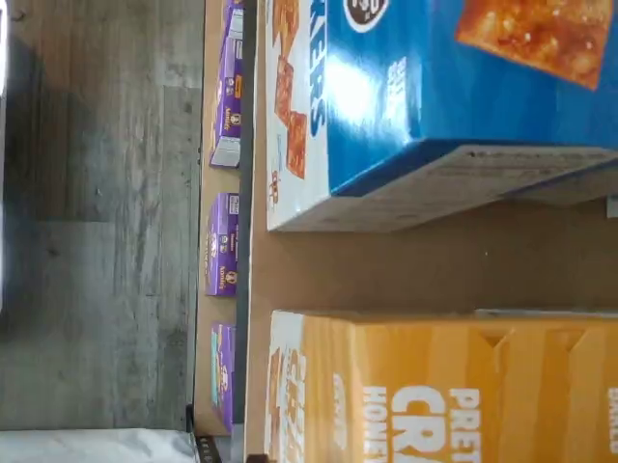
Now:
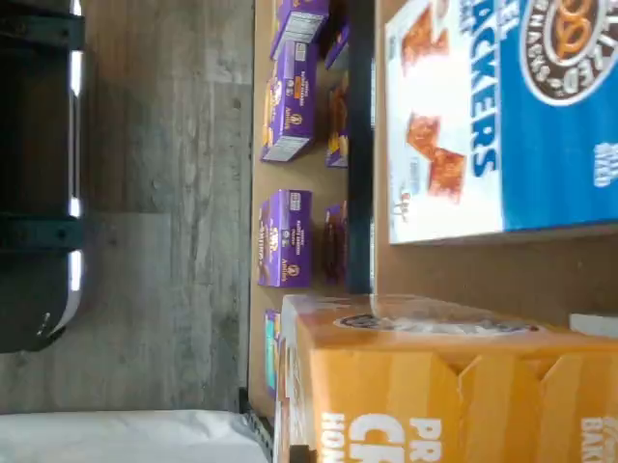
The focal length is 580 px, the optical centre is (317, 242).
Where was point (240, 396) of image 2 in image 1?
[187, 414]
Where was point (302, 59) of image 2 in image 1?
[241, 56]
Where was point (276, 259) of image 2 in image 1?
[215, 266]
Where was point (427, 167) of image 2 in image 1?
[286, 136]
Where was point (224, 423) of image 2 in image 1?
[166, 443]
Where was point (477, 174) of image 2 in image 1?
[313, 133]
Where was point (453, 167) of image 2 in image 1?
[300, 130]
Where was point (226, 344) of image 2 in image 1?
[173, 359]
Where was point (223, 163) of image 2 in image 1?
[172, 170]
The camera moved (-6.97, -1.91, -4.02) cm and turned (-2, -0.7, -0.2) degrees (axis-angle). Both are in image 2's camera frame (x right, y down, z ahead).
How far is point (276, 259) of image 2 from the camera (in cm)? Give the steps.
In image 1: (215, 266)
Lens distortion: small
Without the rotation = (215, 266) rotated by (2, 0.7, 0.2) degrees = (222, 245)
Parallax in x = 222 − 276 = -54 px
Pixels from centre = 222 − 317 = -95 px
Depth = (focal length × move right − pixels from centre × move ahead) / parallax = (580 × (-6.97) − (-95) × (-4.02)) / (-54) = (-4042.6 − 381.9) / (-54) = -4424.5 / (-54) = 81.9 cm
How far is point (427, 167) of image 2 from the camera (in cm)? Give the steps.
In image 1: (286, 136)
Lens distortion: small
Without the rotation = (286, 136) rotated by (2, 0.7, 0.2) degrees = (293, 115)
Parallax in x = 293 − 427 = -134 px
Pixels from centre = 293 − 317 = -24 px
Depth = (focal length × move right − pixels from centre × move ahead) / parallax = (580 × (-6.97) − (-24) × (-4.02)) / (-134) = (-4042.6 − 96.48) / (-134) = -4139.08 / (-134) = 30.9 cm
